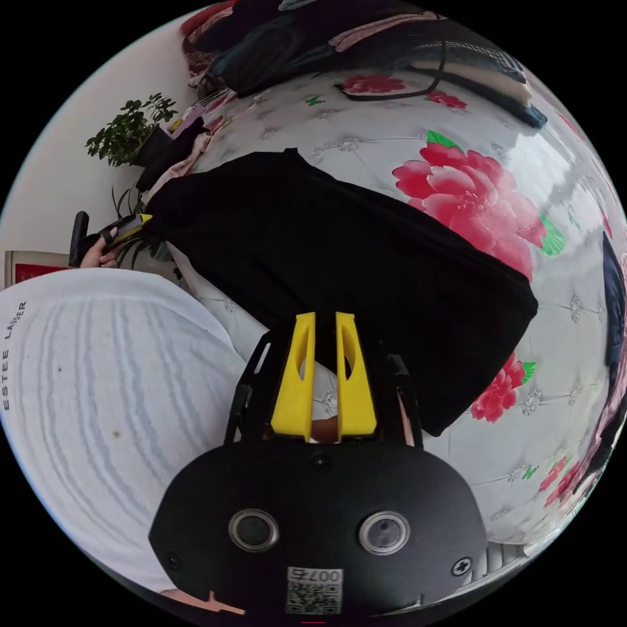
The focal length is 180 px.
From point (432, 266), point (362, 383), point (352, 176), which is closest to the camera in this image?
point (362, 383)

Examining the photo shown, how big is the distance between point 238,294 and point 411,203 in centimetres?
24.2

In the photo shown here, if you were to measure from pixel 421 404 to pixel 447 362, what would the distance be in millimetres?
50

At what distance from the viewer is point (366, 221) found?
174mm

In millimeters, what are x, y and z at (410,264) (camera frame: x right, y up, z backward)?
(96, 54, -161)

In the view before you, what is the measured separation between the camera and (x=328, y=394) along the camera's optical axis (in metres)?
0.194

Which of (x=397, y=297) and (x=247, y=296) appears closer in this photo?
(x=397, y=297)

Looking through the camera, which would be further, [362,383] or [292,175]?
[292,175]

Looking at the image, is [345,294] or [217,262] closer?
[345,294]

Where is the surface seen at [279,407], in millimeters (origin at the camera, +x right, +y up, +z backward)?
(-13, -34, -65)

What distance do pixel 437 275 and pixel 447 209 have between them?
8.5 cm

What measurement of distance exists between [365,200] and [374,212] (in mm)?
19

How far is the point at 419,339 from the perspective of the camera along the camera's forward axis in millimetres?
160

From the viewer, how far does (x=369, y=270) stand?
0.174 m

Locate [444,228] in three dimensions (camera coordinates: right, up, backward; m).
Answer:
(0.136, 0.094, -0.148)

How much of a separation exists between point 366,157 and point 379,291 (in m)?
0.194

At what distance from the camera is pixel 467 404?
0.440ft

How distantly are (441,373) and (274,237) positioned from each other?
238 mm

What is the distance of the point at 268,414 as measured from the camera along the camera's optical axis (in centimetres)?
6.3

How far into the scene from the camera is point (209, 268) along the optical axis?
236mm

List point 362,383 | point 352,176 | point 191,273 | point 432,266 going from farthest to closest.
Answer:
1. point 191,273
2. point 352,176
3. point 432,266
4. point 362,383

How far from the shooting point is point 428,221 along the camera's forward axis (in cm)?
15.3

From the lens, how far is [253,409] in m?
0.064
